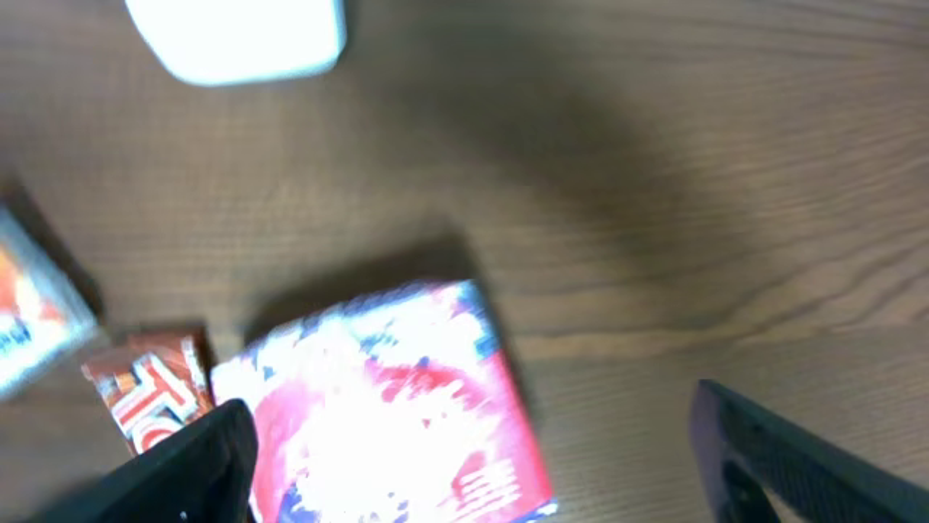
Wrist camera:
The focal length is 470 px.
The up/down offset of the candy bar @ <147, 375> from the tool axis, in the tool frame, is 0.073 metres down.
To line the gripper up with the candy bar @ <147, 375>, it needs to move 0.151 metres to the left.
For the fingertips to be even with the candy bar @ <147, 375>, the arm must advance 0.108 metres.
